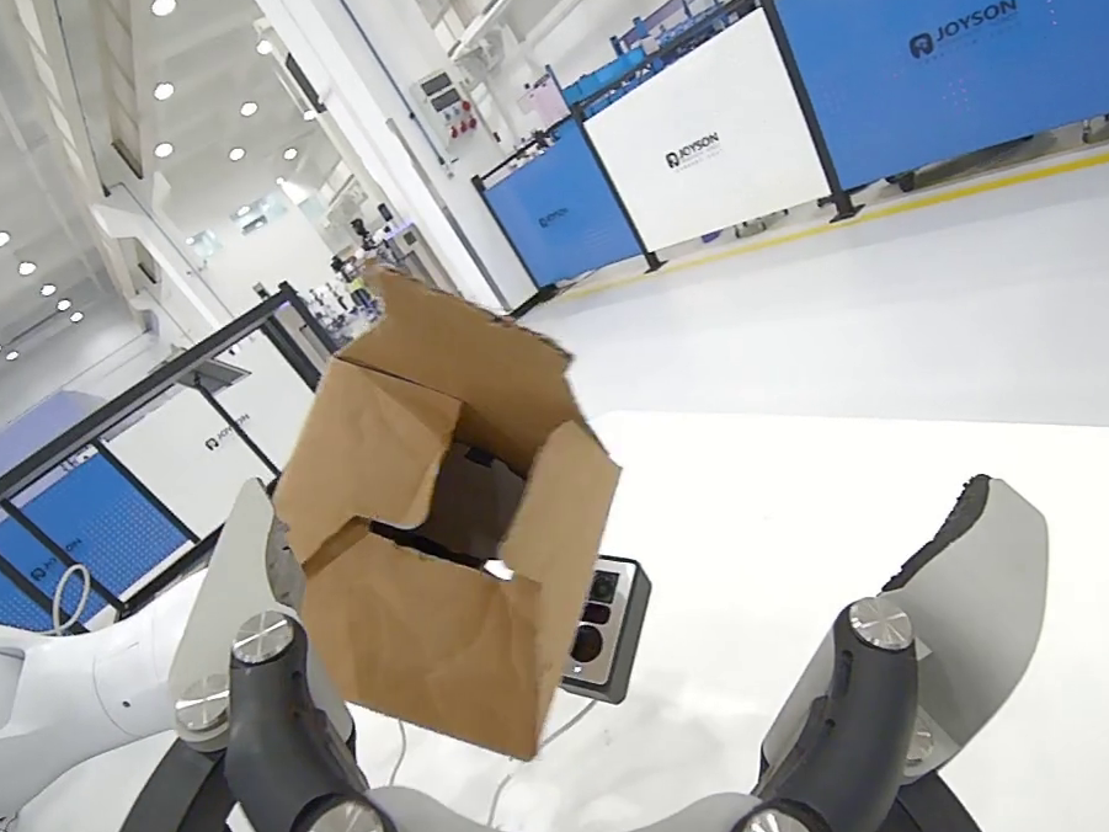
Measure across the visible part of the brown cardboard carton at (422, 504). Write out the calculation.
Physical size ≈ 8.1 cm
Opposite edges: (290, 460), (593, 561)
Apparent size = sqrt((593 - 290)^2 + (561 - 460)^2) = 319 px
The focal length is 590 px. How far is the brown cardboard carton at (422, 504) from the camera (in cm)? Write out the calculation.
Depth = focal length * physical size / apparent size = 590 * 8.1 / 319 = 15.0 cm
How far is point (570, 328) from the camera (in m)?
4.061
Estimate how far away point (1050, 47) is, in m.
1.902
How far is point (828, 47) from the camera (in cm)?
240.0
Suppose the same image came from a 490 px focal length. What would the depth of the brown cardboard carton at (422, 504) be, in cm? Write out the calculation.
Depth = focal length * physical size / apparent size = 490 * 8.1 / 319 = 12.4 cm
